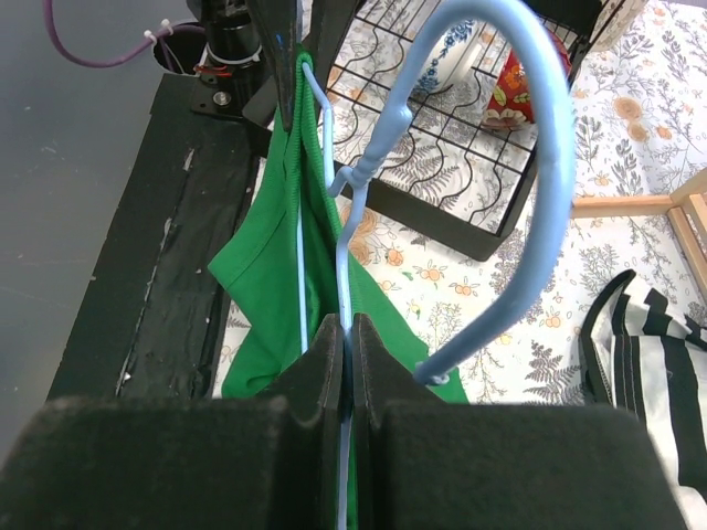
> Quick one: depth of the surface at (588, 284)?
The surface at (588, 284) sits 0.461 metres from the camera.
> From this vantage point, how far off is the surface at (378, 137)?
In camera coordinates, the surface at (378, 137) has a depth of 0.102 metres.
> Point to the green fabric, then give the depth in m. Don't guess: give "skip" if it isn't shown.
(271, 276), 0.314 metres
